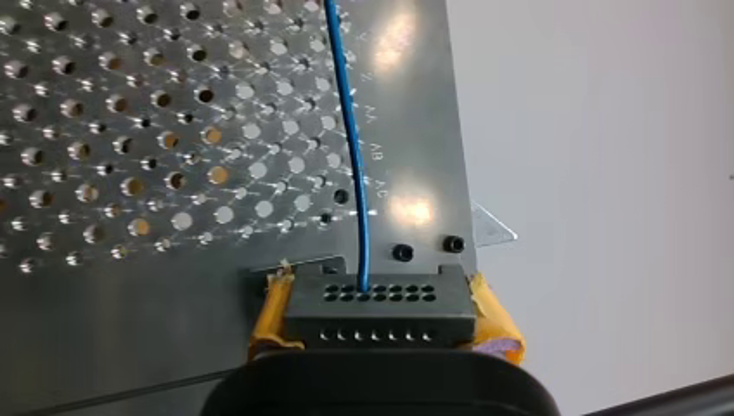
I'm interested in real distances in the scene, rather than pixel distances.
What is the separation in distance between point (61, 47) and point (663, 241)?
0.366 meters

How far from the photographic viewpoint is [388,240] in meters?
0.281

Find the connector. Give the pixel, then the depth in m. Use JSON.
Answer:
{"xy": [381, 314], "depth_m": 0.109}

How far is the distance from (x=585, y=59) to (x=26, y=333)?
1.112 ft

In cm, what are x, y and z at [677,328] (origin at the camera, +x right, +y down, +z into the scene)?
(21.1, 7.2, 35.9)

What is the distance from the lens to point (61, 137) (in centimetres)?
24.5

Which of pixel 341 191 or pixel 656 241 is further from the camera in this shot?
pixel 656 241

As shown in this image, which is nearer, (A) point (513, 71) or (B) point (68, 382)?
(B) point (68, 382)

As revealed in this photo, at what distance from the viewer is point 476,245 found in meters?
0.309

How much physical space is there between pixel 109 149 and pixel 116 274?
0.060m

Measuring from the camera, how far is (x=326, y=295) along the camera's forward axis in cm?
11.7

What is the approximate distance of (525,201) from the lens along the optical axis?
1.043 feet

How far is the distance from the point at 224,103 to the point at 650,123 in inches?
10.38

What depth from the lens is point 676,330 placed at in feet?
1.176

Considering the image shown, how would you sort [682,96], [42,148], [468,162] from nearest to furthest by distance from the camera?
[42,148] → [468,162] → [682,96]

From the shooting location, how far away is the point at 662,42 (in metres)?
0.333

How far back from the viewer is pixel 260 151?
265mm

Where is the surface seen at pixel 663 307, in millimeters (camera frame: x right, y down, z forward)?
(199, 57, 353)
